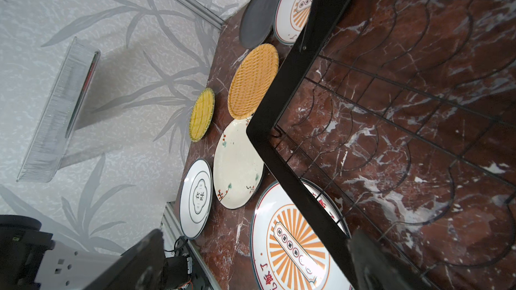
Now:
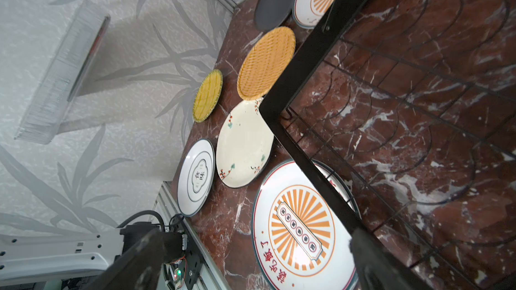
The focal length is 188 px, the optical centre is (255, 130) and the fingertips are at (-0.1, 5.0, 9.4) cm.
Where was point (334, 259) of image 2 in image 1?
[330, 281]
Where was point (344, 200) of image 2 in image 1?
[333, 221]
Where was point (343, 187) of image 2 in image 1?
[332, 206]
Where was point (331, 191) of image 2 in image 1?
[320, 212]
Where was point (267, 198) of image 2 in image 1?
[263, 218]
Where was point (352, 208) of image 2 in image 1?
[342, 229]
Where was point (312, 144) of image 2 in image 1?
[302, 161]
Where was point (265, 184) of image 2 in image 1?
[260, 204]
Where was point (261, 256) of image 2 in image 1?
[261, 279]
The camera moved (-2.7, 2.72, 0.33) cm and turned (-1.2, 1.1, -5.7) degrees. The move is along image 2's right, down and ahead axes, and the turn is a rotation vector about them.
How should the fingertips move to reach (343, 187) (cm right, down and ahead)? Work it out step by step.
Same point in image 1: (332, 206)
Lens distortion: small
With the camera's turn undone = (332, 206) rotated by (1.2, -1.1, 5.7) degrees = (320, 208)
Shift in x = 320 - 343 = -23 px
Pixels from centre = 320 - 255 = 65 px
Depth = (focal length × move right - pixels from centre × move ahead) / shift = (188 × (-2.7) - 65 × 0.33) / (-23) = (-507.6 - 21.45) / (-23) = -529.05 / (-23) = 23.0 cm
Right of the camera ≈ 10.8 cm
Down from the camera ≈ 6.5 cm
From the fingertips = (right, down, depth) - fingertips = (10.8, 6.5, 23.0) - (-0.1, 5.0, 9.4) = (10.9, 1.5, 13.6) cm
Between the fingers? no
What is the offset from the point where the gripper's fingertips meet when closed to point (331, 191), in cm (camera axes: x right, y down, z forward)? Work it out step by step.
Same point in image 1: (320, 212)
Lens distortion: small
With the camera's turn undone = (320, 212) rotated by (1.2, -1.1, 5.7) degrees = (307, 213)
Shift in x = 307 - 331 = -24 px
Pixels from centre = 307 - 255 = 52 px
Depth = (focal length × move right - pixels from centre × move ahead) / shift = (188 × (-2.7) - 52 × 0.33) / (-24) = (-507.6 - 17.16) / (-24) = -524.76 / (-24) = 21.9 cm
Right of the camera ≈ 8.9 cm
Down from the camera ≈ 6.7 cm
From the fingertips = (right, down, depth) - fingertips = (8.9, 6.7, 21.9) - (-0.1, 5.0, 9.4) = (9.0, 1.7, 12.5) cm
Between the fingers? no
